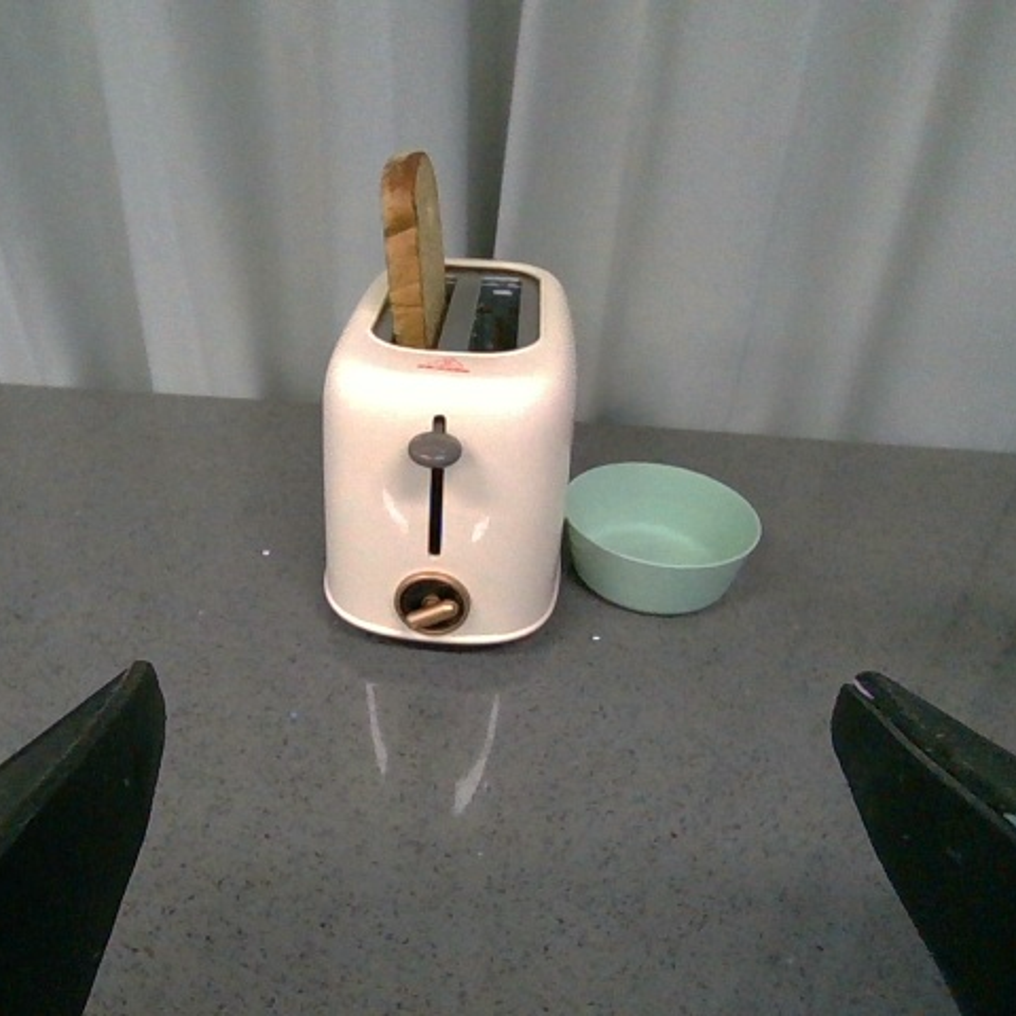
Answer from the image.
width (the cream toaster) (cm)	11.8
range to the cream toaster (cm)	37.4
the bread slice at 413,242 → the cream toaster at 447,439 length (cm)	10.8
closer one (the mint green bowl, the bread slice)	bread slice
